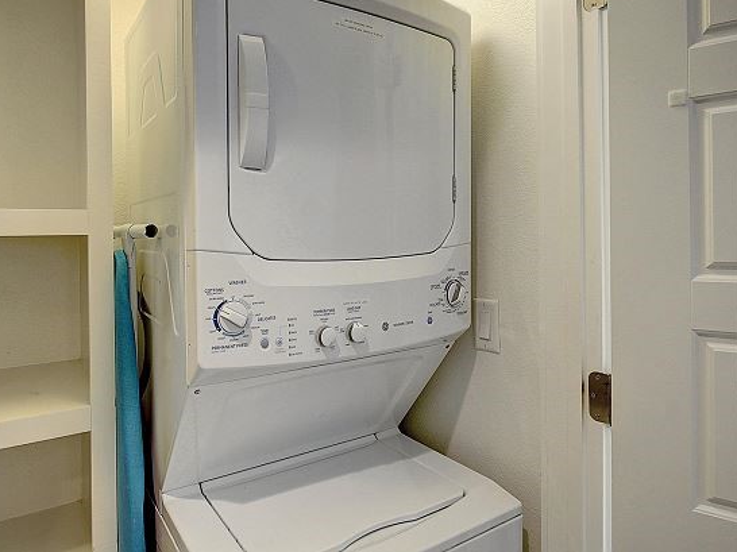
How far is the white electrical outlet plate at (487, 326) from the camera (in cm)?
146.7
